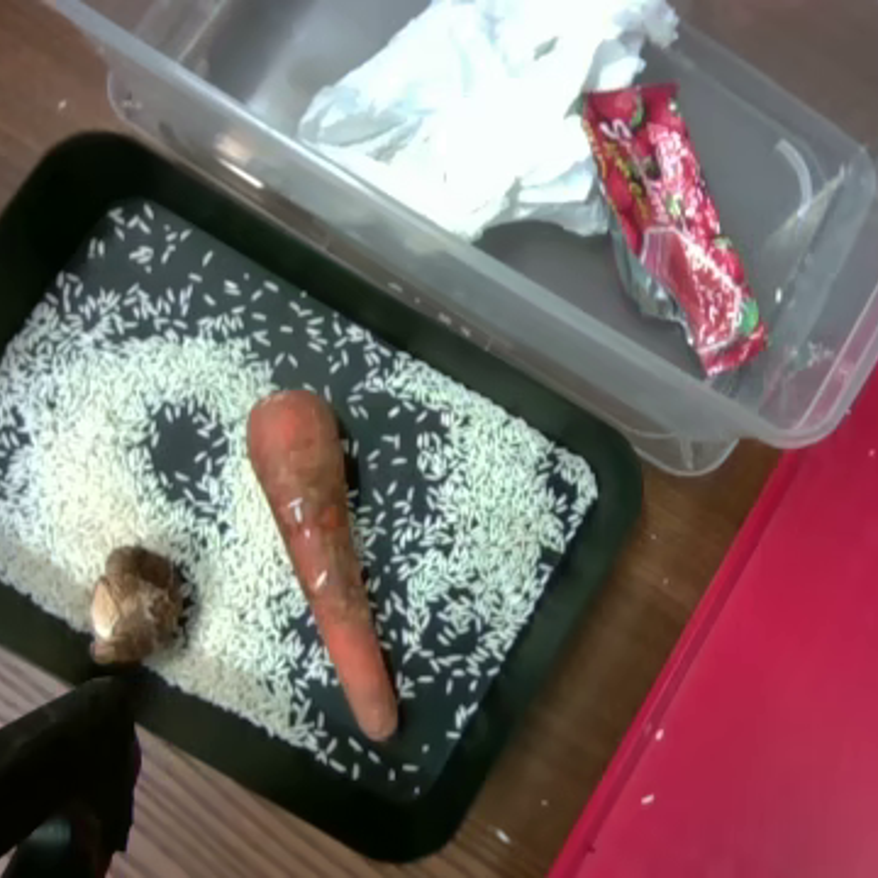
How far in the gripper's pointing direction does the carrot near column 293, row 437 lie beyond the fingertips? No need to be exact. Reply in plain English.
I'd say 0.20 m.
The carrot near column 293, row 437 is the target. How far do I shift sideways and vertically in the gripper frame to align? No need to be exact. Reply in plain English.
It's 0.09 m left and 0.06 m down in the gripper's frame.
